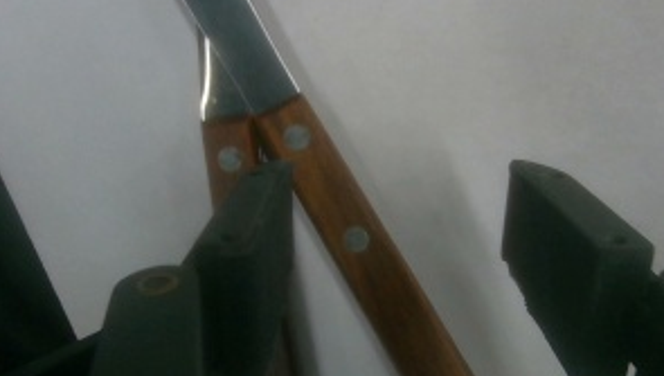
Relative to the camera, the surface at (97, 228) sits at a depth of 13.0 centimetres.
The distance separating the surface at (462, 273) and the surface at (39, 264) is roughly 11.1 centimetres.
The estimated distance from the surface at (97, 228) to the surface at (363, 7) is 9.0 centimetres.
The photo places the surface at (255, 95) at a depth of 10.5 centimetres.
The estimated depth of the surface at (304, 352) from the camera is 13.0 centimetres.
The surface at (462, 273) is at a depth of 12.8 centimetres.
